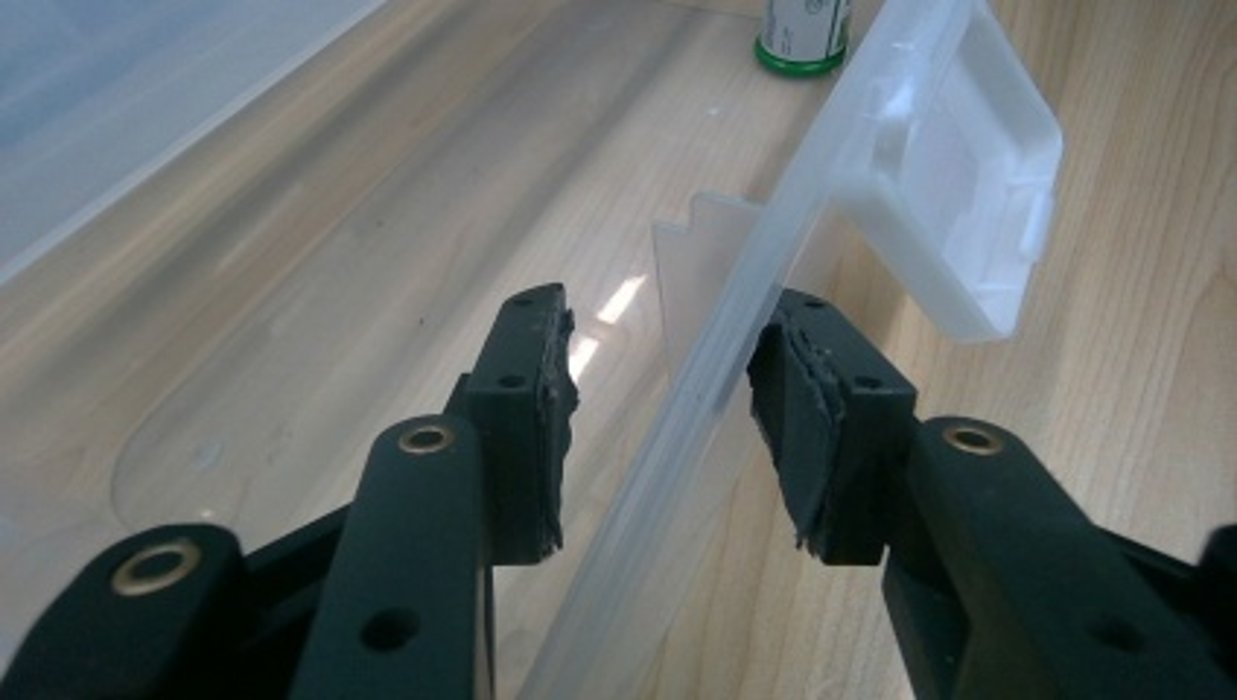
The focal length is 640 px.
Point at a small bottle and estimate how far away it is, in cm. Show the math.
Position in the image: (800, 42)
Edge pixels: (759, 37), (847, 37)
Apparent size = 847 - 759 = 88 px
Actual size ≈ 3.5 cm
Depth = focal length · actual size / apparent size = 640 · 3.5 / 88 = 25.5 cm
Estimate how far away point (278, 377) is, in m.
0.21
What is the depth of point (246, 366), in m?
0.21
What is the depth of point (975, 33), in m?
0.14
